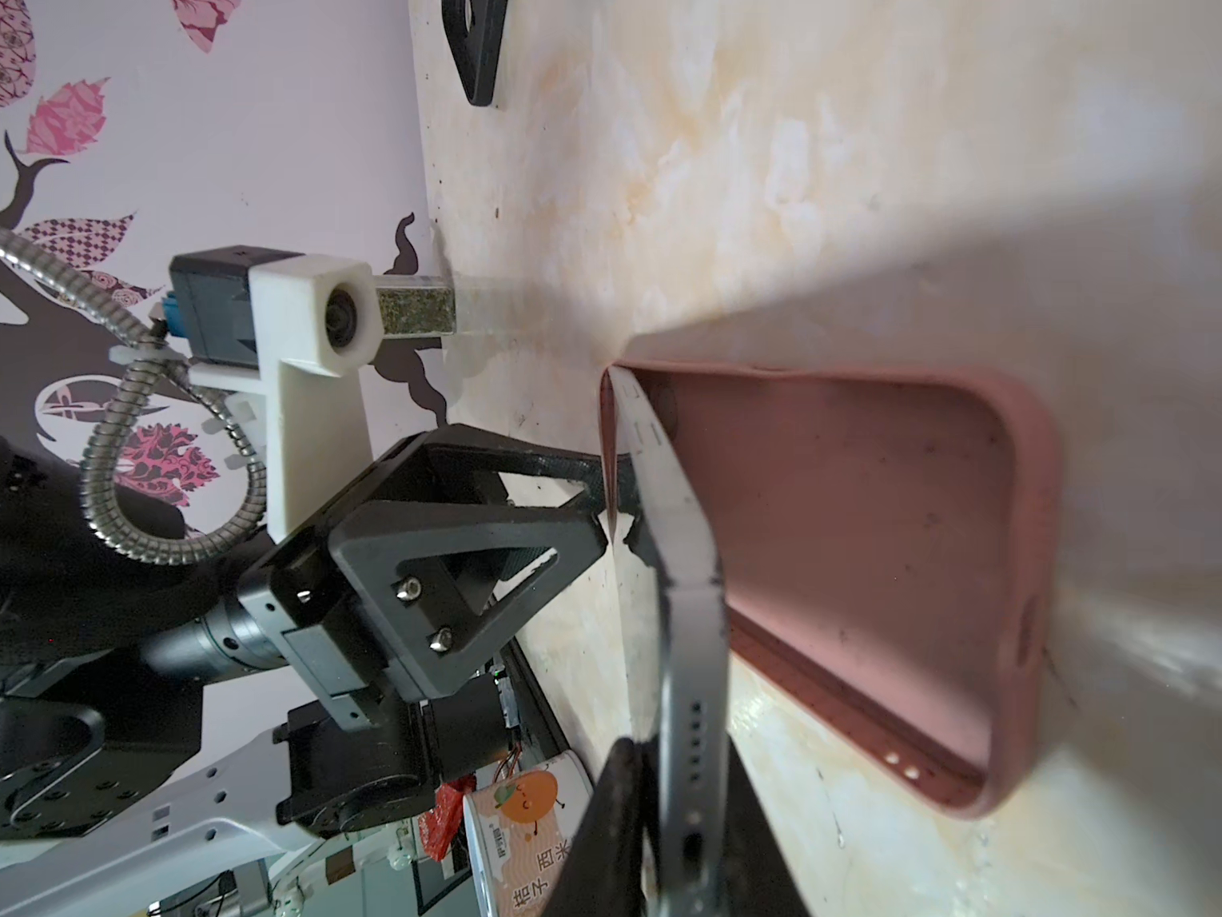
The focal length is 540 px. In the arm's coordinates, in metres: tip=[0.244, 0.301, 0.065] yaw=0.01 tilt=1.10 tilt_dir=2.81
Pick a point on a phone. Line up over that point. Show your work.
Phone: pixel (690, 811)
Where the gripper would land: (852, 684)
Offset right in the image: about 0.026 m (measured parallel to the ground, though from here the point appears left of the landing spot)
Offset up in the image: about 0.016 m (measured parallel to the ground, though from here the point appears below the landing spot)
Image right, in the arm's axes = (cos(yaw), sin(yaw)) = (cos(0.01), sin(0.01)) = (1.000, 0.010)
Image up, in the arm's axes = (-sin(yaw), cos(yaw)) = (-0.010, 1.000)
Move = offset right * image right + offset up * image up = 0.026 * (1.000, 0.010) + 0.016 * (-0.010, 1.000) = (0.026, 0.016) m
Target = tip + move = (0.244, 0.301) + (0.026, 0.016) = (0.270, 0.317) m
Length of the move = sqrt(0.026^2 + 0.016^2) = 0.031 m
Already lined up (within 0.02 m)? 0.031 >= 0.02, so no
